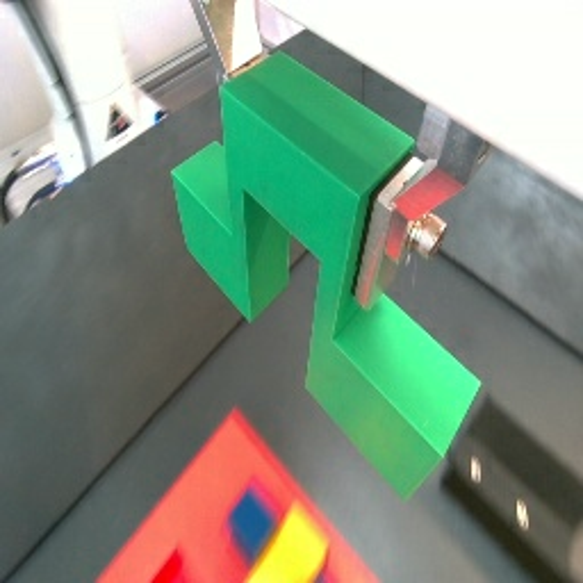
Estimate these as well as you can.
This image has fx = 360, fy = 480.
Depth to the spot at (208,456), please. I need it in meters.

The camera is 0.34 m from the spot at (208,456).

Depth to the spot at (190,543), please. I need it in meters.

The camera is 0.31 m from the spot at (190,543).

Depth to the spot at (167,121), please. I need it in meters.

The camera is 0.41 m from the spot at (167,121).

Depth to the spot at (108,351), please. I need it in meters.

The camera is 0.38 m from the spot at (108,351).

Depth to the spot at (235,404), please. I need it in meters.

The camera is 0.42 m from the spot at (235,404).

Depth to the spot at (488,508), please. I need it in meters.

The camera is 0.34 m from the spot at (488,508).

